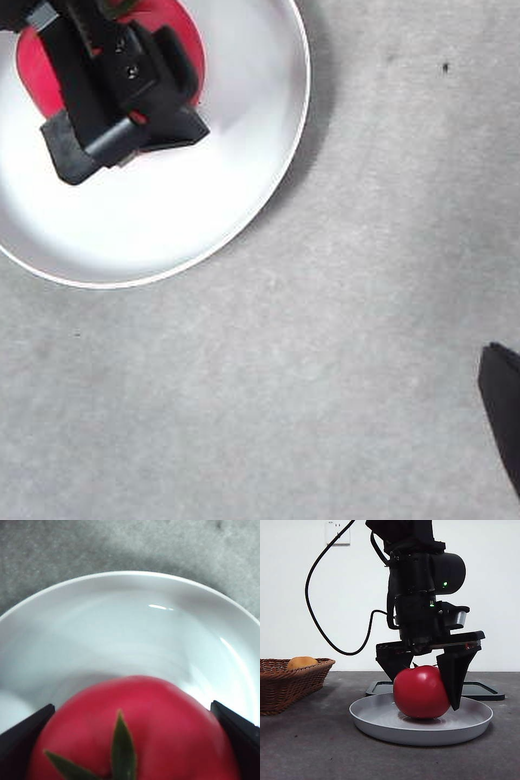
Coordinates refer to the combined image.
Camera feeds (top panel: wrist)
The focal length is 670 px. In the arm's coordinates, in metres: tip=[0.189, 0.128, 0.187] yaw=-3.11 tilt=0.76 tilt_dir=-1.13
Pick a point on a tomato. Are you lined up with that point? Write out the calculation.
Tomato: pixel (171, 12)
Going straight down, the gripper lands at: (379, 400)
Offset right in the picture ~ -0.062 m
Offset up in the picture ~ 0.146 m
Picture right, in the arm's axes = (cos(yaw), sin(yaw)) = (cos(-3.11), sin(-3.11)) = (-1.000, -0.032)
Picture up, in the arm's axes = (-sin(yaw), cos(yaw)) = (0.032, -1.000)
Move = offset right * picture right + offset up * picture up = -0.062 * (-1.000, -0.032) + 0.146 * (0.032, -1.000) = (0.067, -0.144) m
Goal = tip + move = (0.189, 0.128) + (0.067, -0.144) = (0.256, -0.016) m
Distance to move = sqrt(0.067**2 + (-0.144)**2) = 0.159 m
Lined up (within 0.02 m)? 0.159 >= 0.02, so no
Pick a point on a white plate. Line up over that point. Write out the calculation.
White plate: pixel (237, 165)
Going straight down, the gripper lands at: (379, 400)
Offset right in the picture ~ -0.058 m
Offset up in the picture ~ 0.105 m
Picture right, in the arm's axes = (cos(yaw), sin(yaw)) = (cos(-3.11), sin(-3.11)) = (-1.000, -0.032)
Picture up, in the arm's axes = (-sin(yaw), cos(yaw)) = (0.032, -1.000)
Move = offset right * picture right + offset up * picture up = -0.058 * (-1.000, -0.032) + 0.105 * (0.032, -1.000) = (0.061, -0.103) m
Goal = tip + move = (0.189, 0.128) + (0.061, -0.103) = (0.250, 0.025) m
Distance to move = sqrt(0.061**2 + (-0.103)**2) = 0.120 m
Lined up to begin with (within 0.02 m)? 0.120 >= 0.02, so no
